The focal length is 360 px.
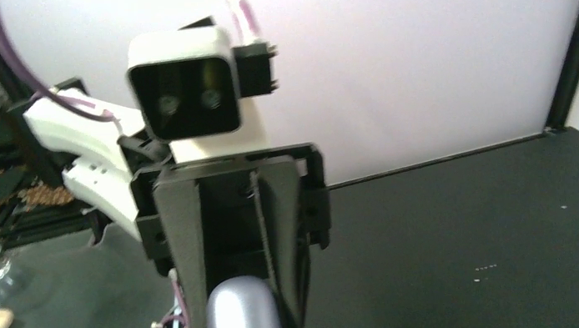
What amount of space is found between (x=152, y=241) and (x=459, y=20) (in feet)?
2.257

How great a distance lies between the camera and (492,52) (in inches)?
28.34

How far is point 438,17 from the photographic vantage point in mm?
662

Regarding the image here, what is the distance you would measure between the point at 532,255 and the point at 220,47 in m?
0.567

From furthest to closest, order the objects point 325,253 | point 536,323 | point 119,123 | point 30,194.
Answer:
point 30,194 → point 325,253 → point 536,323 → point 119,123

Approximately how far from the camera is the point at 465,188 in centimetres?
66.7

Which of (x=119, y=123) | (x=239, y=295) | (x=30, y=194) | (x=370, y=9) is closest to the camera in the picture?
(x=239, y=295)

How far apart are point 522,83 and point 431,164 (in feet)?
0.888

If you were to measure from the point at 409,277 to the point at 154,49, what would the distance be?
493 mm

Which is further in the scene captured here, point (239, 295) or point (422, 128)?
point (422, 128)

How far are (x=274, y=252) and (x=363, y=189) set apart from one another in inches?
22.54

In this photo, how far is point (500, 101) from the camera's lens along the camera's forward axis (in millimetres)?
786

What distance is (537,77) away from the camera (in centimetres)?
77.1

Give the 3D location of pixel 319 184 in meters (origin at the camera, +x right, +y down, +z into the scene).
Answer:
(0.016, 0.011, 0.202)

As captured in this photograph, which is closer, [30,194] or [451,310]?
[451,310]

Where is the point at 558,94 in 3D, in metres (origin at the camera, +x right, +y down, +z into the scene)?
(0.589, -0.151, 0.792)

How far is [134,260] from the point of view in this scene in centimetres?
63.8

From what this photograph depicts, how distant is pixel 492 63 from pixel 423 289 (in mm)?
494

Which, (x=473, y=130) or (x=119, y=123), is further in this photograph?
(x=473, y=130)

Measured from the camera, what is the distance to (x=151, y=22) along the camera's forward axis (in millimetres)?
573

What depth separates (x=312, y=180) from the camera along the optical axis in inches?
7.91

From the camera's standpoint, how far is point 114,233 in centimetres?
70.9

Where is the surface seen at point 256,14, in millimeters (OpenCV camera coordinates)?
(-54, -244, 599)
